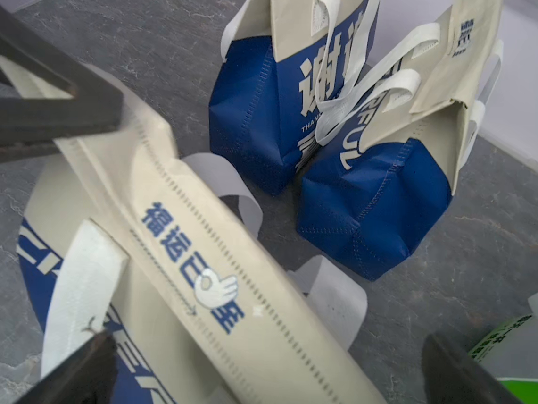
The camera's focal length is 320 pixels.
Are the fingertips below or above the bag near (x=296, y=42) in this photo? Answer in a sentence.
The fingertips appear below the bag near (x=296, y=42) in the photo.
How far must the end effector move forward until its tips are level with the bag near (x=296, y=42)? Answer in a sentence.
Counting only the direction the gripper points, the bag near (x=296, y=42) is ahead of the jaw tips by 8.9 inches.
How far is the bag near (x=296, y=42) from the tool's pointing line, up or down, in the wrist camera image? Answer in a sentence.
To line the gripper up with the bag near (x=296, y=42) in its own frame, it must move 2.4 inches up.
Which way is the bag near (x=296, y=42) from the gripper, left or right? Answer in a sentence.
To bring the tool in line with the bag near (x=296, y=42), nudge it right.
